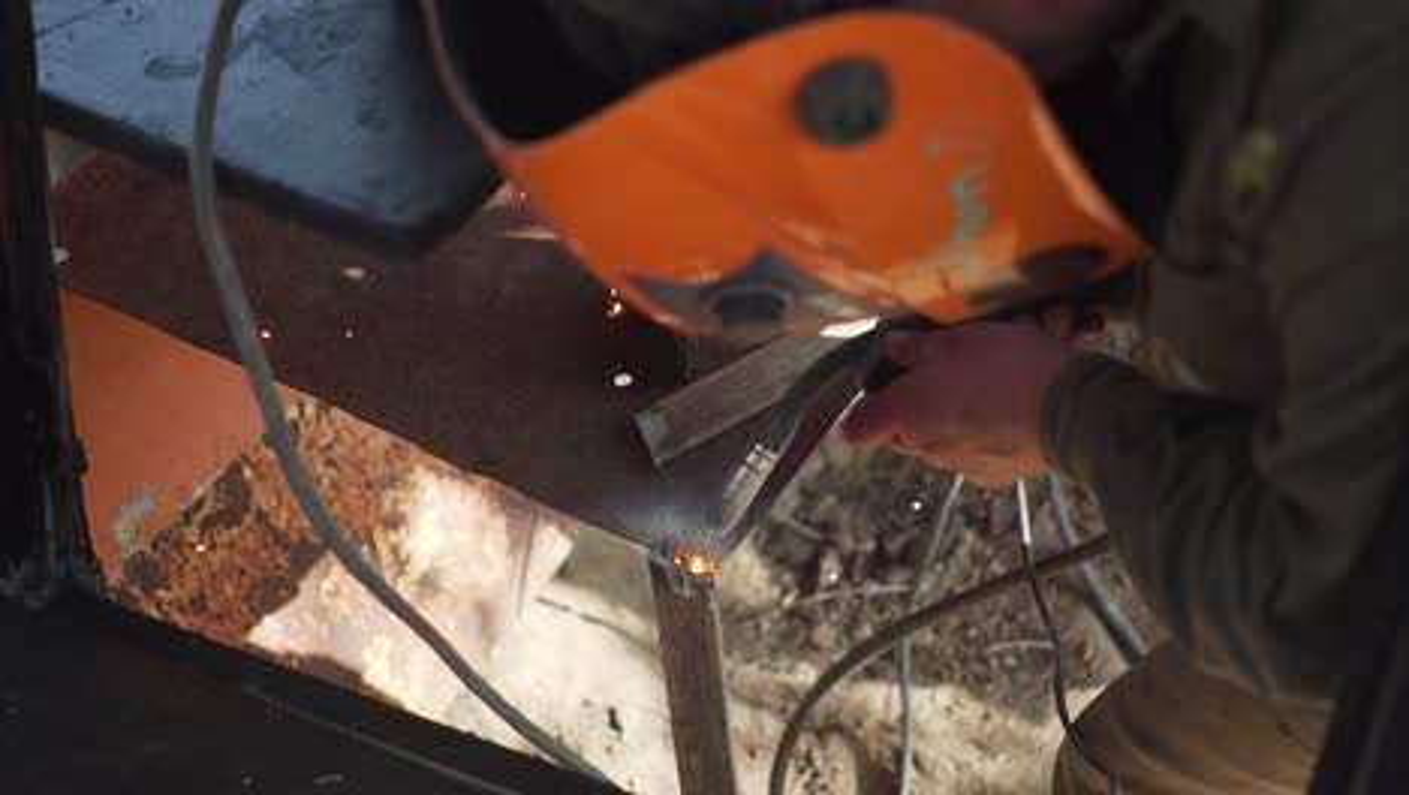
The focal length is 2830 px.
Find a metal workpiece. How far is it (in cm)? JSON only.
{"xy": [441, 350], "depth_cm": 134.9}
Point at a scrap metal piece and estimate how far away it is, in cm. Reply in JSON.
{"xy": [727, 395], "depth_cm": 130.6}
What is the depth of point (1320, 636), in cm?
101.7
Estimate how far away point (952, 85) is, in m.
0.999
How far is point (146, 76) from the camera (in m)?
1.249
